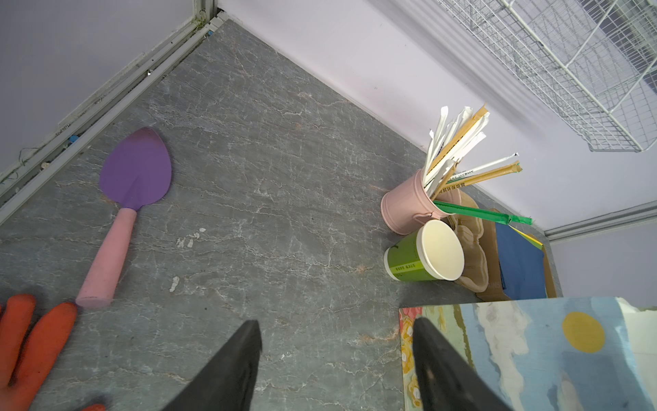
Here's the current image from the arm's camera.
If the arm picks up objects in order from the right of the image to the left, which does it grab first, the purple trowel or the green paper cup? the green paper cup
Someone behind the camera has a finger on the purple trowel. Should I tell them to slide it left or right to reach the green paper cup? right
